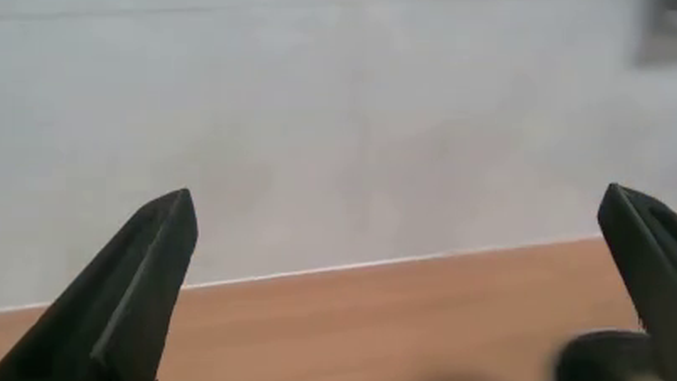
Question: Tell me which of the point at column 536, row 107 and the point at column 85, row 139 is more distant from the lens. Return JSON.
Answer: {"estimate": "point at column 536, row 107"}

Question: From this vantage point, how far off is the point at column 133, row 81 (millimetres)? Return JSON.
Answer: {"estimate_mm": 698}

Question: Depth to the point at column 437, row 284, please. (Unit: millimetres) Return JSON.
Answer: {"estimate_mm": 845}

Question: Depth to the point at column 337, row 297, please. (Unit: millimetres) Return JSON.
Answer: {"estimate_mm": 815}

